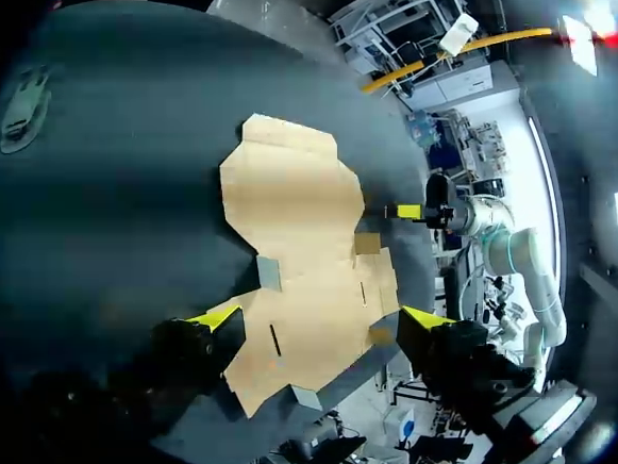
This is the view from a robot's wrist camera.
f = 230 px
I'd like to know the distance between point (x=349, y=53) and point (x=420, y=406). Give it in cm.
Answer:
528.0
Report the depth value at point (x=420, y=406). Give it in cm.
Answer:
250.2
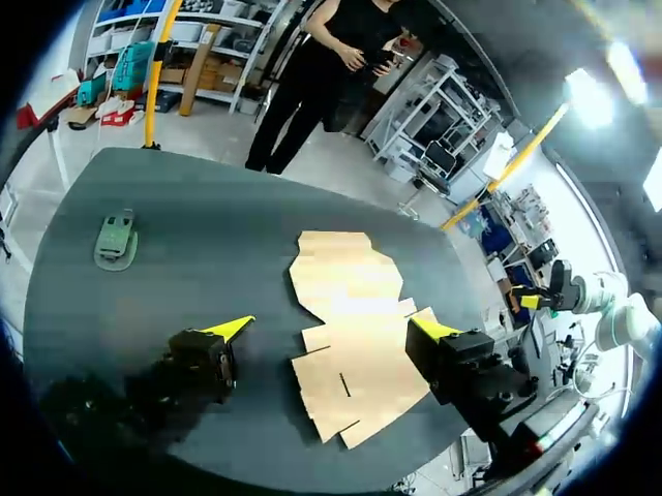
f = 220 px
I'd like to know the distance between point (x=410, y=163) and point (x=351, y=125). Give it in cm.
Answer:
109.7
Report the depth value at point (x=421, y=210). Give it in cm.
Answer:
278.5
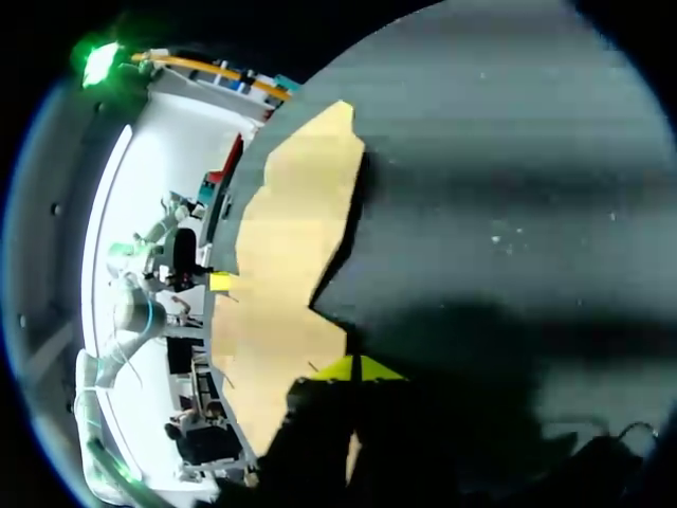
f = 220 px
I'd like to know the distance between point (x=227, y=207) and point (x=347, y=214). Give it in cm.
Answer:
52.6
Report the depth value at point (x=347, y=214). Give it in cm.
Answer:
12.8
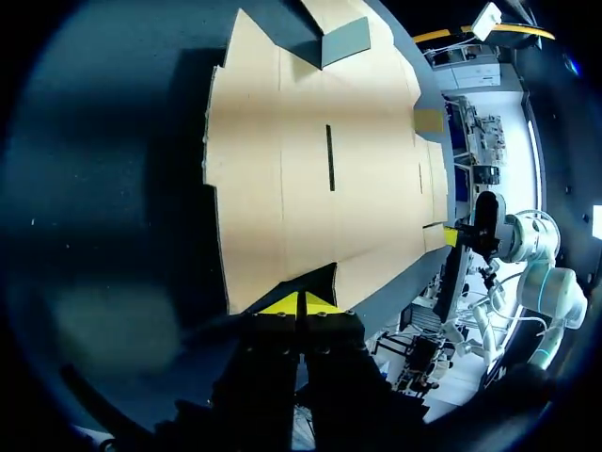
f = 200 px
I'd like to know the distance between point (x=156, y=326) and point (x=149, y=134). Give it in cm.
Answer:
8.5
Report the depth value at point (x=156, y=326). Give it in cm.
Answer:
6.3
